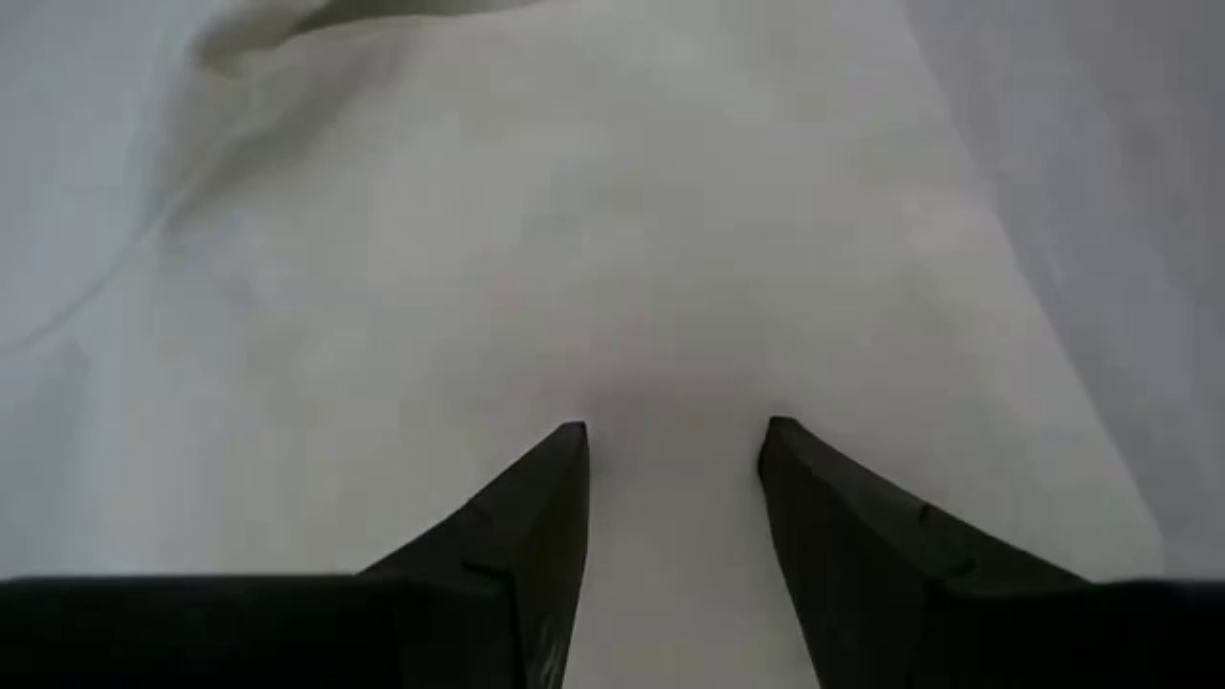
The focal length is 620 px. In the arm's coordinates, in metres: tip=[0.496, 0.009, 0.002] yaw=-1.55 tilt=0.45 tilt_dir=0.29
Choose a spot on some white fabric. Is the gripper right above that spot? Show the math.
White fabric: at (615, 213)
Spot straight below the gripper: (677, 449)
Offset right in the picture: about -0.011 m
Offset up in the picture: about 0.044 m
Picture right, in the arm's axes = (cos(yaw), sin(yaw)) = (cos(-1.55), sin(-1.55)) = (0.021, -1.000)
Picture up, in the arm's axes = (-sin(yaw), cos(yaw)) = (1.000, 0.021)
Move = offset right * picture right + offset up * picture up = -0.011 * (0.021, -1.000) + 0.044 * (1.000, 0.021) = (0.044, 0.012) m
Goal = tip + move = (0.496, 0.009) + (0.044, 0.012) = (0.540, 0.021) m
Distance to move = sqrt(0.044^2 + 0.012^2) = 0.046 m
Lined up (within 0.02 m)? 0.046 >= 0.02, so no
